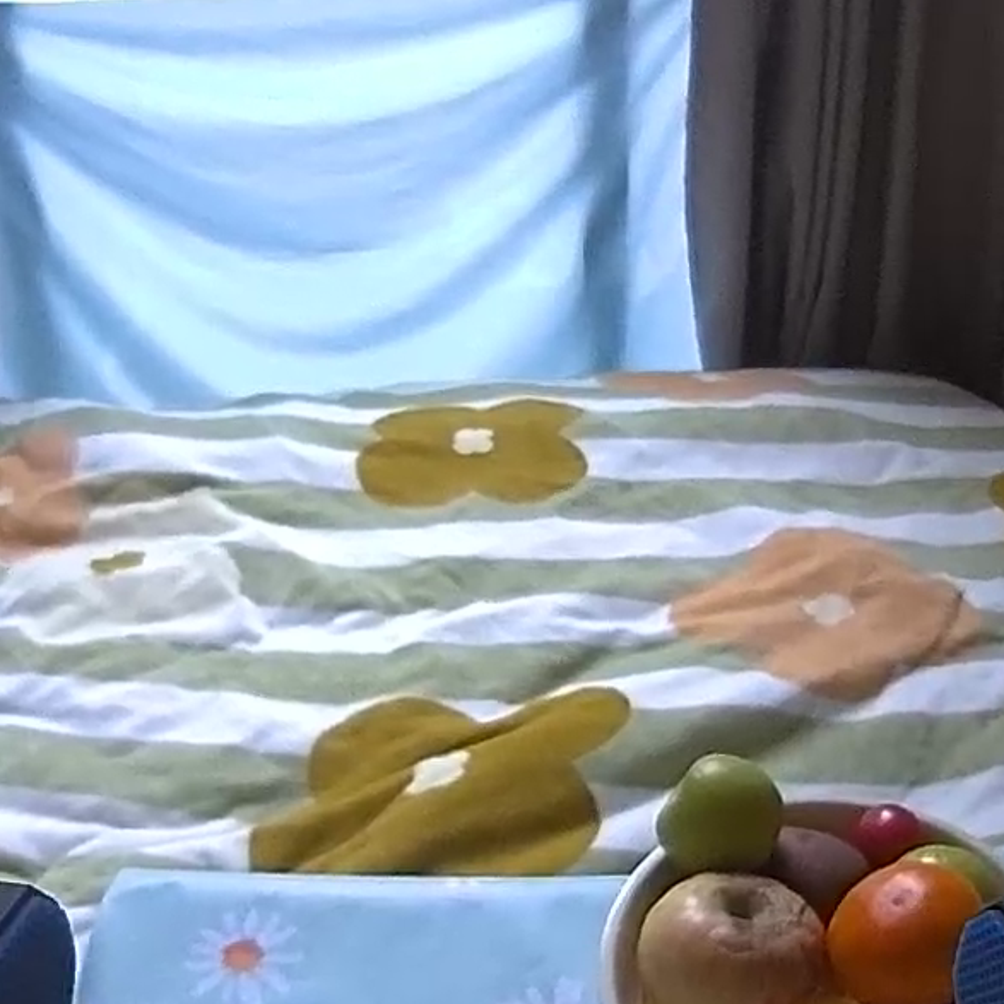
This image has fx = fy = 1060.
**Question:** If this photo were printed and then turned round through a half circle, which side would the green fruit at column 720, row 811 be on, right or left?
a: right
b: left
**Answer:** b: left

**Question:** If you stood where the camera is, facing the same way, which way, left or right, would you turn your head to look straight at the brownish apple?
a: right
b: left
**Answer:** a: right

